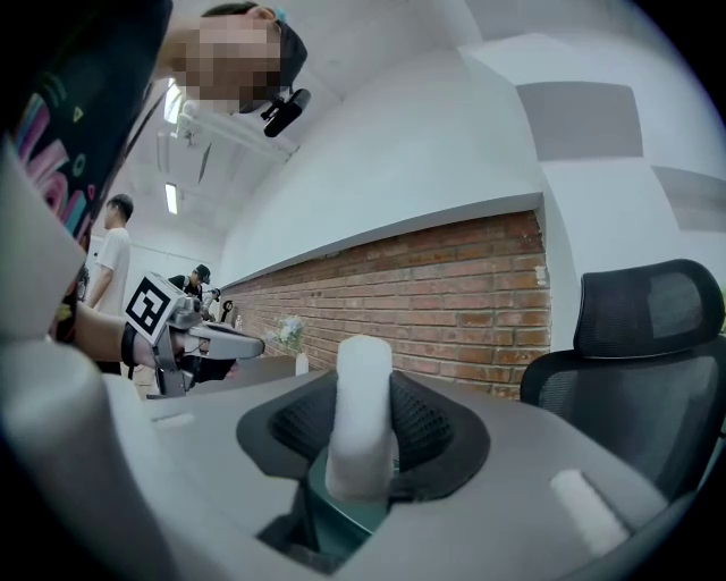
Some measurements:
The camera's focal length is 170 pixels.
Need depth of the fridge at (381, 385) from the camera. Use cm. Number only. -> Fridge not visible.
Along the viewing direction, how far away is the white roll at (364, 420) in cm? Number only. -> 9.1
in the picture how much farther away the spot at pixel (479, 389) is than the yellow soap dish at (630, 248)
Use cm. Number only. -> Yellow soap dish not found.
